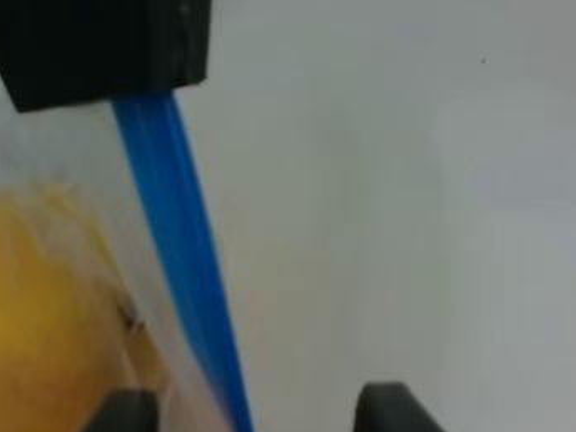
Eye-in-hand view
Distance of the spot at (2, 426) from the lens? Roughly 24.4 cm from the viewpoint.
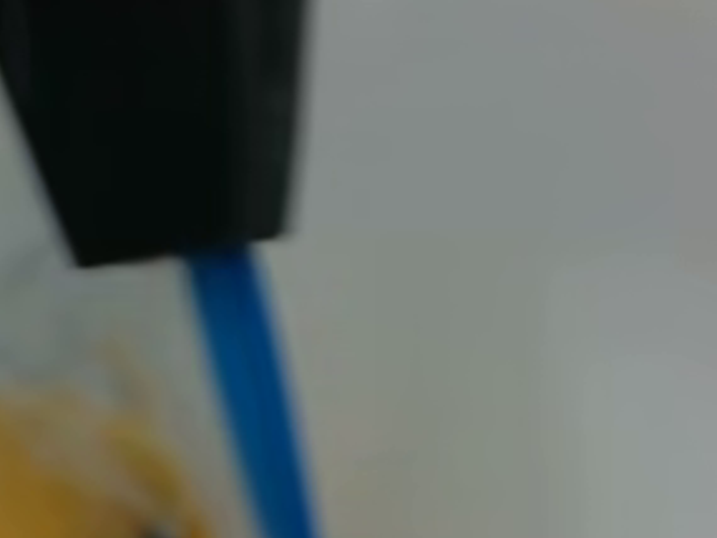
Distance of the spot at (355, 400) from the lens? Roughly 32.9 cm from the viewpoint.
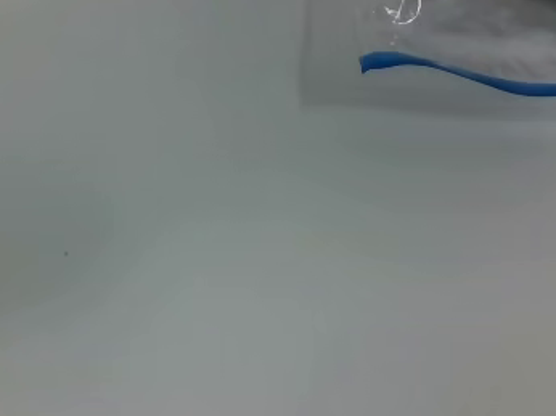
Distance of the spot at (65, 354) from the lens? Roughly 42.2 cm from the viewpoint.
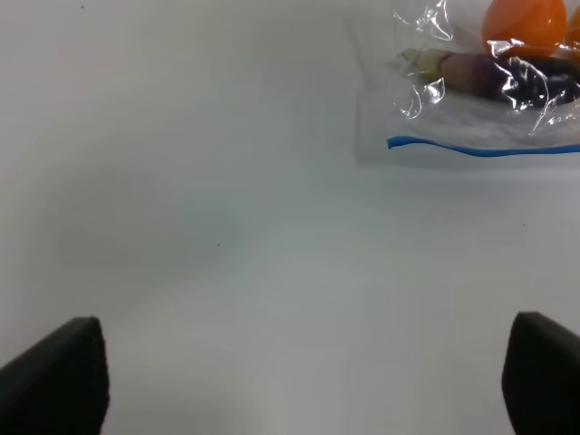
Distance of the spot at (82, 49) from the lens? Roughly 55.2 cm from the viewpoint.
